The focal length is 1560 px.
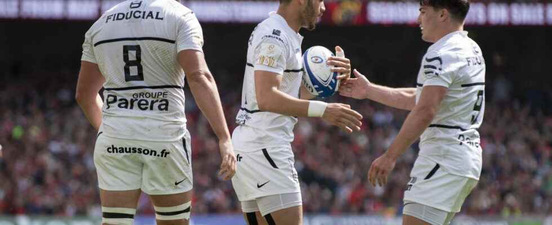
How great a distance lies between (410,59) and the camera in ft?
162

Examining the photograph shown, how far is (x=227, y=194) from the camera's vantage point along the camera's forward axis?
36937mm

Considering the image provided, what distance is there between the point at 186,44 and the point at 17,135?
1205 inches

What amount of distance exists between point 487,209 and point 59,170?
1040 cm

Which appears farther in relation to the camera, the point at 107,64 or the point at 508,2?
the point at 508,2

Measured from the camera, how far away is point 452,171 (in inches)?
405

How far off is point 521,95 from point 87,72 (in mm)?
39442

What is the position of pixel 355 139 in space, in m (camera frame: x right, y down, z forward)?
(2.17, 0.75, 42.81)

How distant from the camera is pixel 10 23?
45781 millimetres

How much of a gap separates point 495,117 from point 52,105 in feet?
42.4

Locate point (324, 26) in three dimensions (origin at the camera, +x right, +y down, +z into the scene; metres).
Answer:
(1.46, -2.60, 47.31)

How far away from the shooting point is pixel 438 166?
33.9 ft

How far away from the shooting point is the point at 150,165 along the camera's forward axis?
962cm

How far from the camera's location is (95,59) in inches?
395

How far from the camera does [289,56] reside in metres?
10.5

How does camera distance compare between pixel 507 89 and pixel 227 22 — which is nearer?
pixel 227 22

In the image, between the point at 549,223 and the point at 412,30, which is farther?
the point at 412,30

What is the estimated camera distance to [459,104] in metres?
10.4

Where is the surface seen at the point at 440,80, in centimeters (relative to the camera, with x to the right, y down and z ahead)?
(105, -20, 998)

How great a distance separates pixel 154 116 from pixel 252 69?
3.79 feet

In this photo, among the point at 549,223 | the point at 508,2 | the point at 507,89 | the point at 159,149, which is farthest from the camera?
the point at 507,89

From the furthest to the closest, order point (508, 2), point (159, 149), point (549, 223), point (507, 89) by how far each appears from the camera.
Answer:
1. point (507, 89)
2. point (508, 2)
3. point (549, 223)
4. point (159, 149)

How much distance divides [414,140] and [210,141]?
30757mm
